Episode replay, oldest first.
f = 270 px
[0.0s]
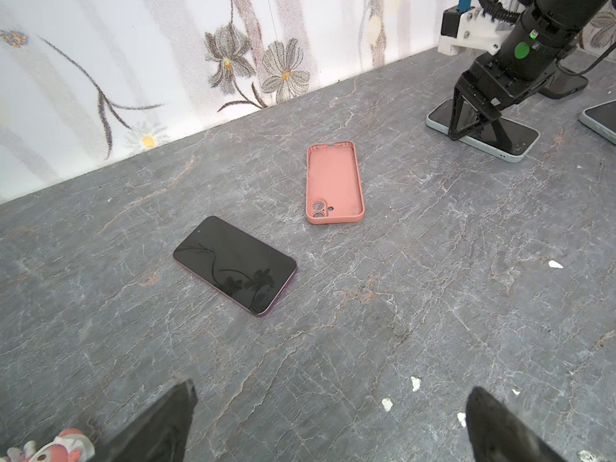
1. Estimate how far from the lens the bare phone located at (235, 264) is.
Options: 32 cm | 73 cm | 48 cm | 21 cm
32 cm
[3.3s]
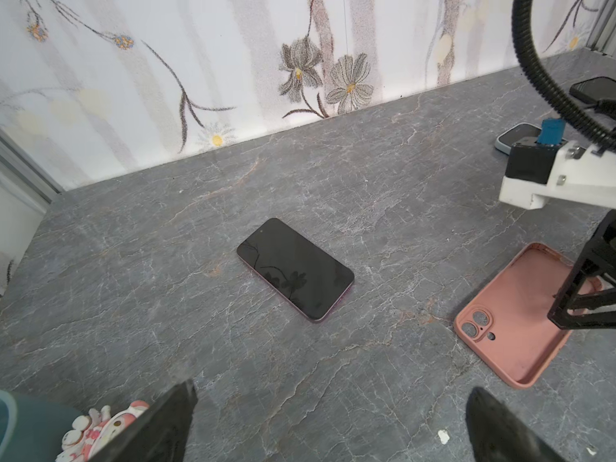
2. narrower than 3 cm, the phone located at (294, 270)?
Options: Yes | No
No
